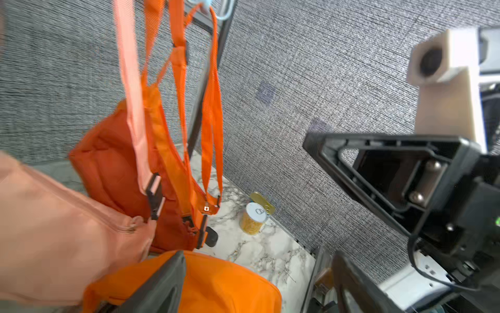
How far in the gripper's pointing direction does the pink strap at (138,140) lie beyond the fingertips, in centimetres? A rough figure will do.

approximately 13 cm

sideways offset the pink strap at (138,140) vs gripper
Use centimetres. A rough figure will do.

14 cm to the left

